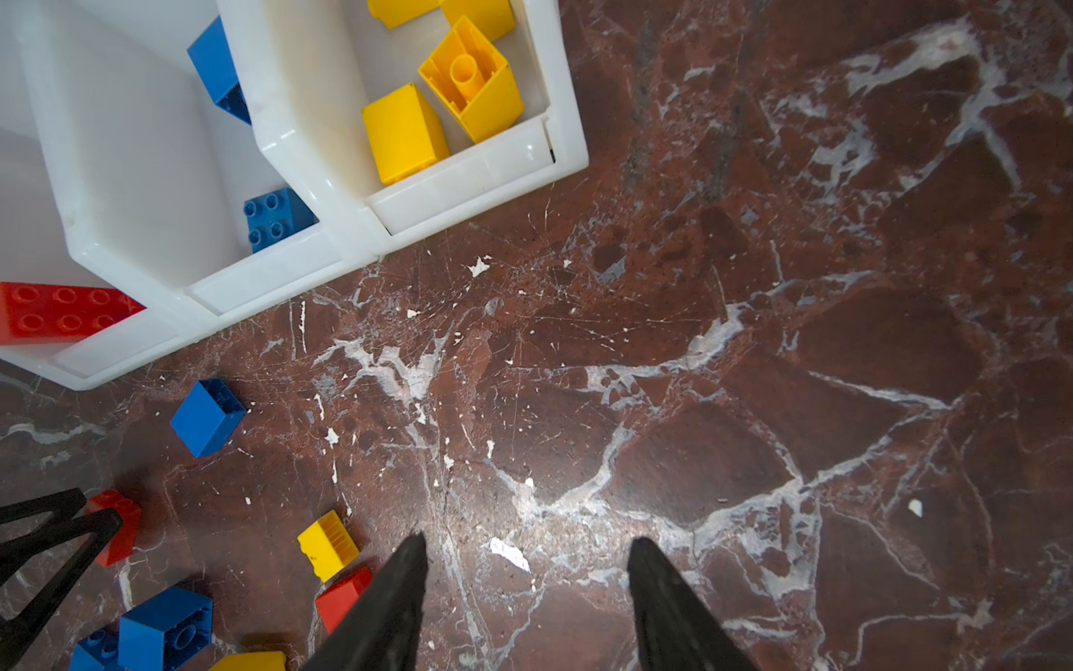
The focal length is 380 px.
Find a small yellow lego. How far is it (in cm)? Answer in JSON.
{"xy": [326, 543], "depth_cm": 23.3}
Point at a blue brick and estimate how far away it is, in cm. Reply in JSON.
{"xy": [277, 213], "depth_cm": 22.7}
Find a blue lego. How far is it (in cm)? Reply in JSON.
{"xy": [210, 413], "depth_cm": 25.1}
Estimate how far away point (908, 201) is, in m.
0.175
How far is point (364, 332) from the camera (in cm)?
24.1
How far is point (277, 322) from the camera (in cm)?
25.6
